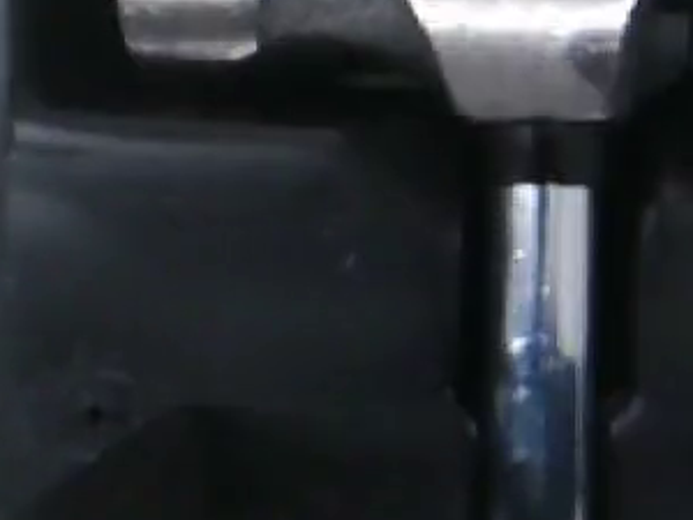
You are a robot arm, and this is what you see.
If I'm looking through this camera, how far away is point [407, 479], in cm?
12.2 cm
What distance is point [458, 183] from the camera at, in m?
0.117 m
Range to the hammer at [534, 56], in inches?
4.4 in
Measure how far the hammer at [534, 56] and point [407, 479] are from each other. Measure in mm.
46 mm
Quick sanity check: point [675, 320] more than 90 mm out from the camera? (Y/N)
Y
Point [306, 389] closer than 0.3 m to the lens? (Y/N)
Y
